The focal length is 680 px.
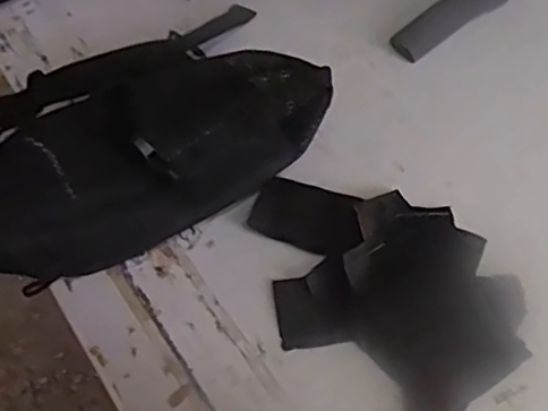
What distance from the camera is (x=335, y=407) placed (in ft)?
1.47

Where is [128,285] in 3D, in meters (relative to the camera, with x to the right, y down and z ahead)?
(-0.107, 0.060, 0.514)

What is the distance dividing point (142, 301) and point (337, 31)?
0.986 feet

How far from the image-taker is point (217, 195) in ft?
1.67

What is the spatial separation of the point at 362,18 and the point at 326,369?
13.10 inches

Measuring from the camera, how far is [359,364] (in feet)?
1.52

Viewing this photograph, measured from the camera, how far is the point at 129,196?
0.48 m

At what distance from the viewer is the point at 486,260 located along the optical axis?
502 mm

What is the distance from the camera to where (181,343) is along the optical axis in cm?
48.5

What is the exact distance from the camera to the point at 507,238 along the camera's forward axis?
1.685 feet

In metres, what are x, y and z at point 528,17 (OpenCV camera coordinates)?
(0.240, -0.177, 0.639)

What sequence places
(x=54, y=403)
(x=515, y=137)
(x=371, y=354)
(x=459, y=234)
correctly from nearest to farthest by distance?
(x=371, y=354) → (x=459, y=234) → (x=515, y=137) → (x=54, y=403)

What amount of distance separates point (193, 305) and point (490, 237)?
232 millimetres

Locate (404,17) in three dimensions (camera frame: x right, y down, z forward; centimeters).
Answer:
(12.0, -17.1, 62.9)

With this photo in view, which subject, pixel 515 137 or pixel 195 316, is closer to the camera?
pixel 195 316

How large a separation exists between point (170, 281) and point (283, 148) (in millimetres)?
130

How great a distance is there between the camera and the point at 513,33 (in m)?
0.62

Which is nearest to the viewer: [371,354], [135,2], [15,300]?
[371,354]

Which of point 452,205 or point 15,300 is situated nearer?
point 452,205

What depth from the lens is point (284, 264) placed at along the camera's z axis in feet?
1.67

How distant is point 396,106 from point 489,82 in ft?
0.29

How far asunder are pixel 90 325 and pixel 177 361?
0.07 metres
